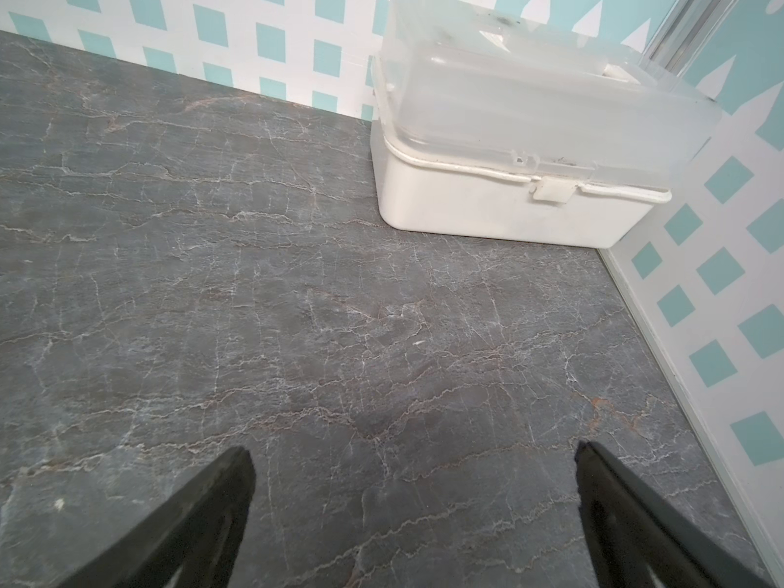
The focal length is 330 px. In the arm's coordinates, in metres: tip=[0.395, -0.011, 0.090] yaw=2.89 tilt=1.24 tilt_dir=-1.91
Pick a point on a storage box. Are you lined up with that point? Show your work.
Storage box: pixel (537, 135)
Spot straight below the gripper: (371, 528)
Error right in the picture ≈ 0.086 m
Error up in the picture ≈ 0.208 m
Picture right, in the arm's axes = (cos(yaw), sin(yaw)) = (cos(2.89), sin(2.89)) = (-0.969, 0.249)
Picture up, in the arm's axes = (-sin(yaw), cos(yaw)) = (-0.249, -0.969)
Move = error right · picture right + error up · picture up = 0.086 · (-0.969, 0.249) + 0.208 · (-0.249, -0.969) = (-0.135, -0.180) m
New position = tip + move = (0.395, -0.011) + (-0.135, -0.180) = (0.260, -0.191) m
Length of the move = √((-0.135)² + (-0.180)²) = 0.225 m
Lined up (within 0.02 m)? 0.225 ≥ 0.02, so no
